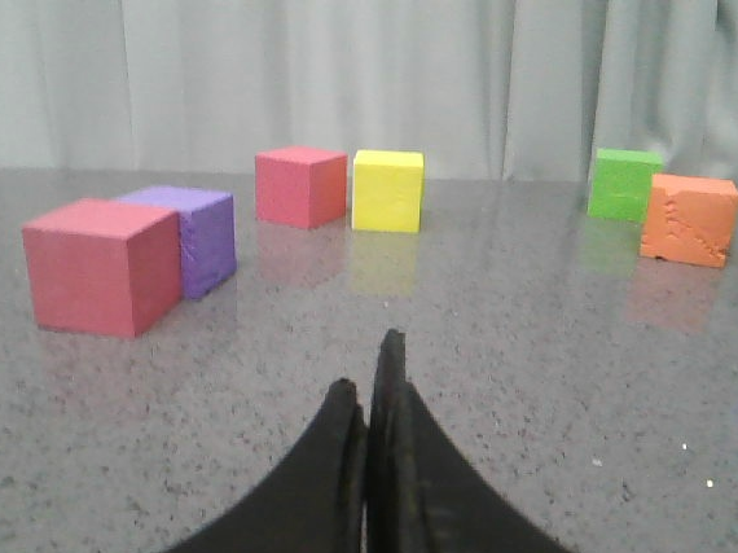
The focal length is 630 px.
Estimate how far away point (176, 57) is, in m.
0.72
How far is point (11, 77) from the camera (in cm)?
71.1
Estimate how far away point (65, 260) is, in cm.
34.0
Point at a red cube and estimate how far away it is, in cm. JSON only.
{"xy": [101, 266], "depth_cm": 33.8}
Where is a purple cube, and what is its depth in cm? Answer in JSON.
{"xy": [190, 237], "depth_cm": 39.1}
